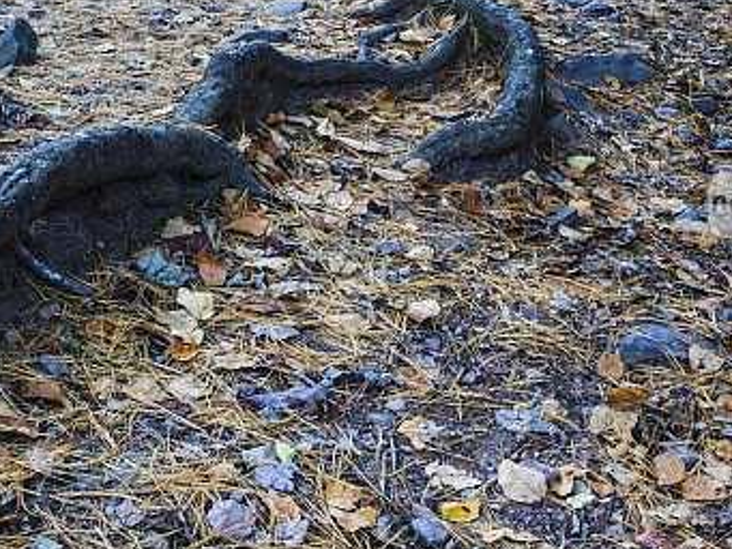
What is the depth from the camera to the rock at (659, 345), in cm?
239.8
